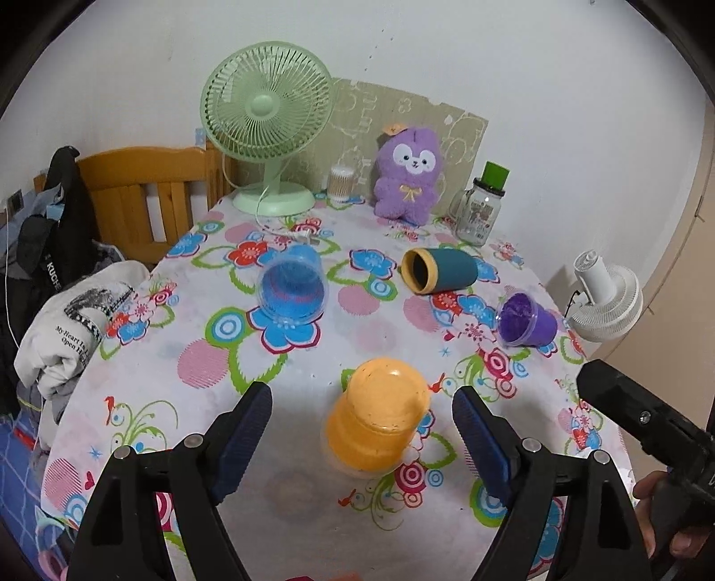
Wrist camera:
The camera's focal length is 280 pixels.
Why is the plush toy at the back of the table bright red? It's purple, not red.
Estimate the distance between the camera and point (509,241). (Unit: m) 0.64m.
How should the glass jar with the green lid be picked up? Grip its body gently and keep it upright.
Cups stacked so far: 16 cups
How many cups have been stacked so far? 16 cups
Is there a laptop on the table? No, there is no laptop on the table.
